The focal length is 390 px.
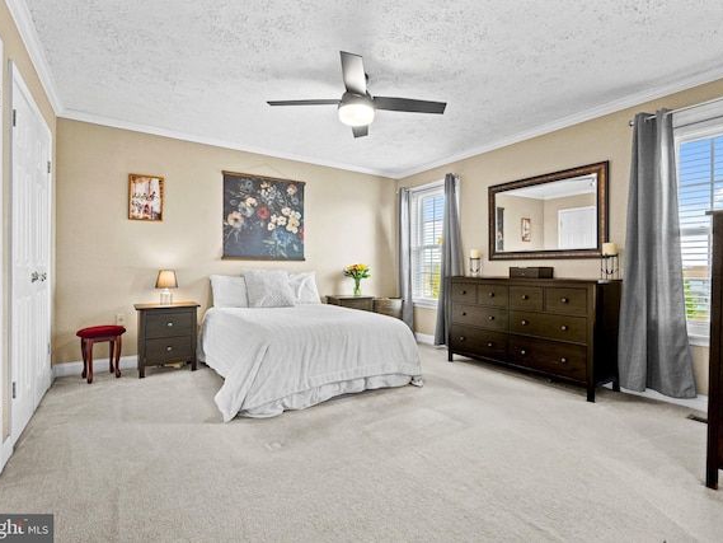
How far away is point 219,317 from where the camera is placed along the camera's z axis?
4126 millimetres

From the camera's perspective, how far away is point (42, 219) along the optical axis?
3436 mm

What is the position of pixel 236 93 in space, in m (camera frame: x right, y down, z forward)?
(-1.11, -1.59, 3.56)

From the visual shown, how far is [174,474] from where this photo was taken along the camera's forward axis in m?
2.12

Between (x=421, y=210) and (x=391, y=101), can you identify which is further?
(x=421, y=210)

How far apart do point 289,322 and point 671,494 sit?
2704mm

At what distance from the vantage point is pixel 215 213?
490cm

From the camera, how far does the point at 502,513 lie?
5.81ft

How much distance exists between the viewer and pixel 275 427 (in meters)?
2.76

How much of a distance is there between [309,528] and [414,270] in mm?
4738

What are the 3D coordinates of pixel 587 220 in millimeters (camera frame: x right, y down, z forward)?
(2259, -507, 3871)

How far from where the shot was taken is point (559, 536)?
63.2 inches

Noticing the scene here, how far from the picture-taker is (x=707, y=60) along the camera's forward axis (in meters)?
2.85

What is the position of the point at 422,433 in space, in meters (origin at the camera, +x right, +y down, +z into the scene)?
(0.41, 1.08, 2.64)

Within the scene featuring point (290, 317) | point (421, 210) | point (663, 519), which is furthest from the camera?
point (421, 210)

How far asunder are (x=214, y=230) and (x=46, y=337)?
1.96m

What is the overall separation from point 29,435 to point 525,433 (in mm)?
3256

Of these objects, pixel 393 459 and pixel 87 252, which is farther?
pixel 87 252

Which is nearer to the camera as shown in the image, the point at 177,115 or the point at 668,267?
the point at 668,267

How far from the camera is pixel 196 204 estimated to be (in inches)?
188

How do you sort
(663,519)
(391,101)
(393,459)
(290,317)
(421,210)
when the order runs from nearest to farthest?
(663,519) → (393,459) → (391,101) → (290,317) → (421,210)

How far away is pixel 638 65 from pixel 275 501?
382 cm

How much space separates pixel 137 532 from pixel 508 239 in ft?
14.0
